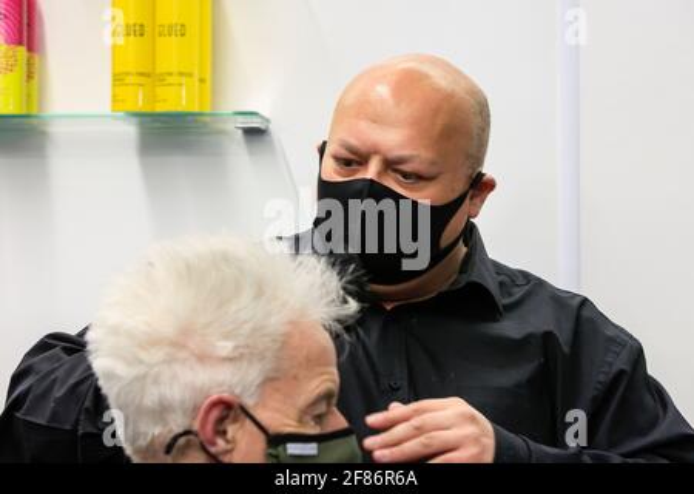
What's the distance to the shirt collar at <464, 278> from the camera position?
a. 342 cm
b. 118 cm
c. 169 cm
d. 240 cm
b.
